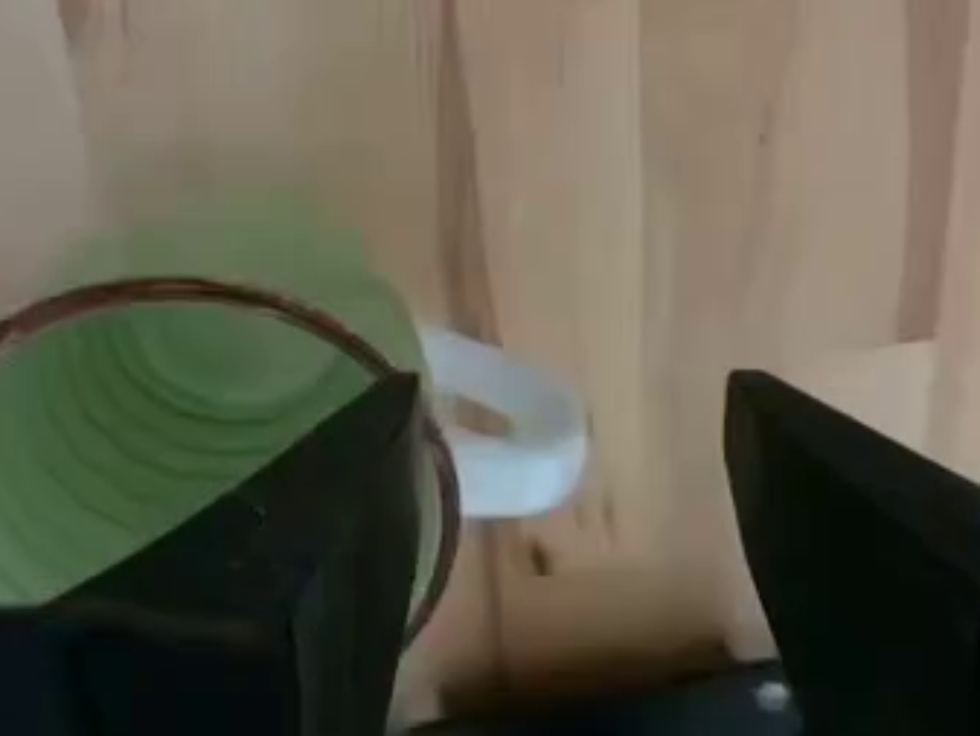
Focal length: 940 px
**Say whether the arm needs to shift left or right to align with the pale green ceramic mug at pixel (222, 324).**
Left

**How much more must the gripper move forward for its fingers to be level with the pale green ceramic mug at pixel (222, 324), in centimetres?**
12.3 centimetres

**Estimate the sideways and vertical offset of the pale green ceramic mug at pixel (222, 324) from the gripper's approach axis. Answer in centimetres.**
Left 8.1 centimetres, down 4.9 centimetres

